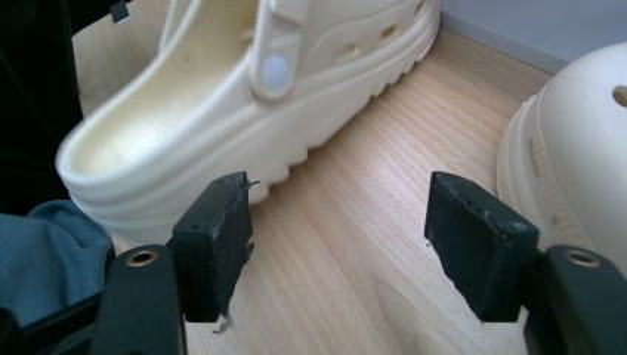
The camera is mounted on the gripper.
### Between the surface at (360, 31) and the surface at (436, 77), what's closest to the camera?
The surface at (360, 31)

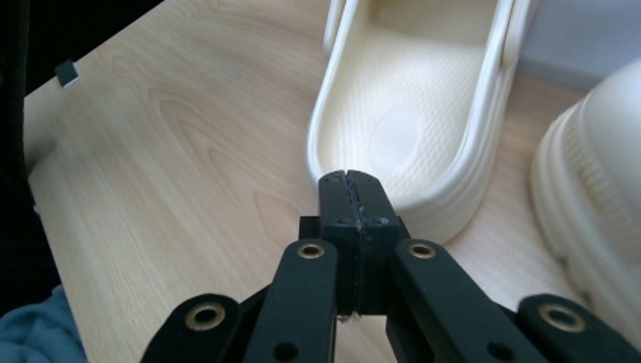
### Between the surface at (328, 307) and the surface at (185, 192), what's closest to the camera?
The surface at (328, 307)

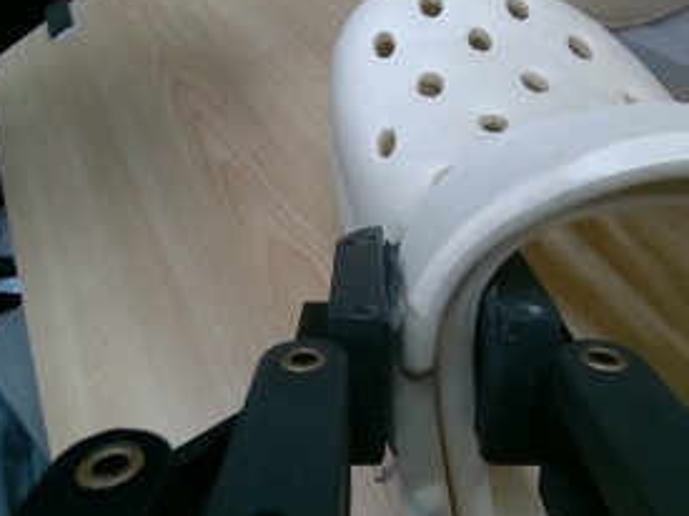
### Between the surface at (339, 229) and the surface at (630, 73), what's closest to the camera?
The surface at (630, 73)

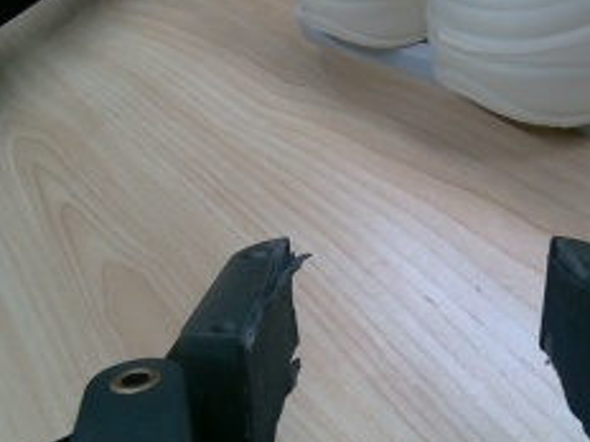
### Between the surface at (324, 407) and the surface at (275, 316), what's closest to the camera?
The surface at (275, 316)

